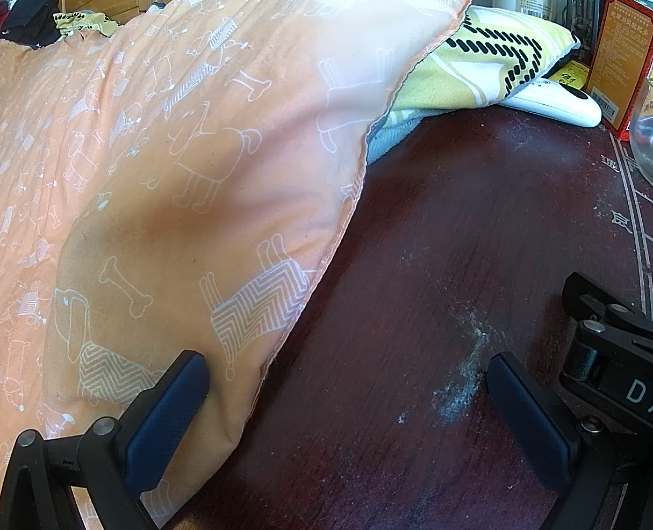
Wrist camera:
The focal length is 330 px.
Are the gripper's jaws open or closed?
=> The gripper's jaws are open.
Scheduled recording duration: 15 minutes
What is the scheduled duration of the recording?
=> The scheduled duration of the recording is 15 minutes.
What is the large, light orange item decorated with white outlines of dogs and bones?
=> It is a piece of printed fabric.
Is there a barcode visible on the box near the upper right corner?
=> Yes, a barcode is visible on that box.
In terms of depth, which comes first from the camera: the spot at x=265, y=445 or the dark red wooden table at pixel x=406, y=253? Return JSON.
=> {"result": "spot at x=265, y=445"}
